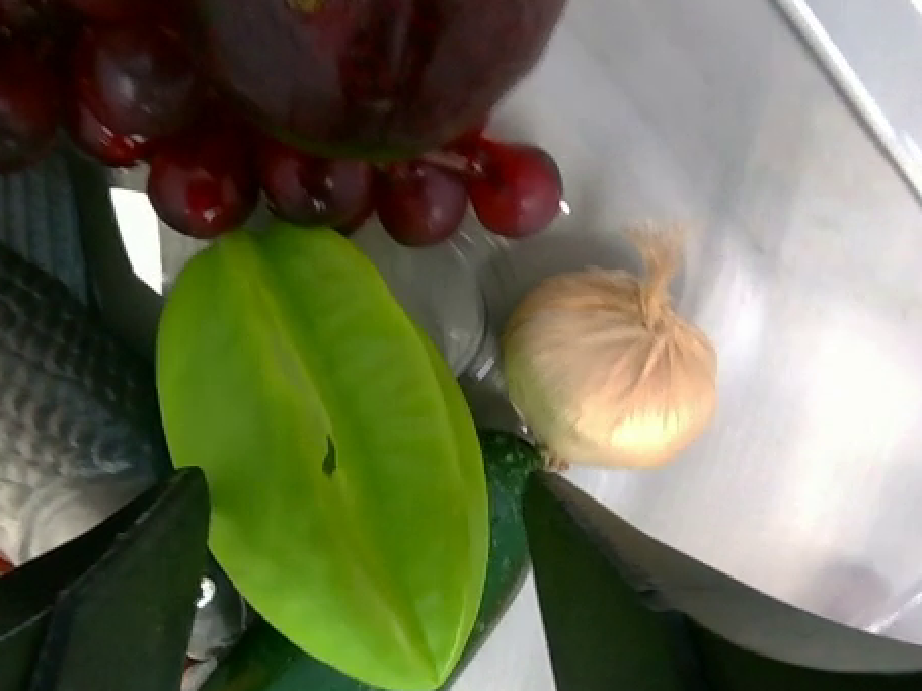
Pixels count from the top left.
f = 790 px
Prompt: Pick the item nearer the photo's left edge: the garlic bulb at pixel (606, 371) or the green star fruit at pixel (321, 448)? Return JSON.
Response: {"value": "the green star fruit"}

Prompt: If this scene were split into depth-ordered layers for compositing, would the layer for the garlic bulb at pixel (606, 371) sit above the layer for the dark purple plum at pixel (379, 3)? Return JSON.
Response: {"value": "no"}

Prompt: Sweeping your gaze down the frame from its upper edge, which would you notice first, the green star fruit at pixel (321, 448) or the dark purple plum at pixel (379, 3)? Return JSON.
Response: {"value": "the dark purple plum"}

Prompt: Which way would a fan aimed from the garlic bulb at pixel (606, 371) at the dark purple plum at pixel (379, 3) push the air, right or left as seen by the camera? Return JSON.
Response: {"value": "left"}

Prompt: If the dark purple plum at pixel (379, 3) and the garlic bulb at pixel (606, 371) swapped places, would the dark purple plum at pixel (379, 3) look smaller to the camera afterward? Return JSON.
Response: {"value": "yes"}

